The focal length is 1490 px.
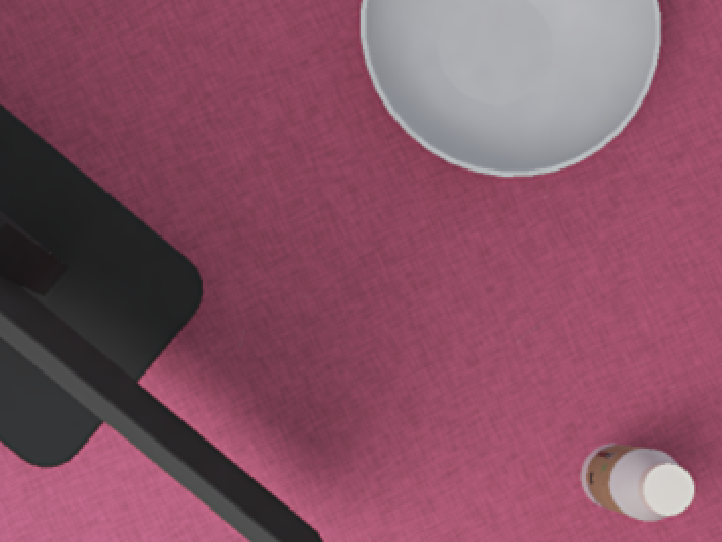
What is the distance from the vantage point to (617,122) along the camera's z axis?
3.175ft

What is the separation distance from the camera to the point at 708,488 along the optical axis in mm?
1012

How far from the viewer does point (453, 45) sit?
1.017 metres

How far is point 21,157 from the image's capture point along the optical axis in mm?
981

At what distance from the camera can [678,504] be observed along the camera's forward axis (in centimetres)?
87.8

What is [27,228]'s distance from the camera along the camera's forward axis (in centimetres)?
97.7
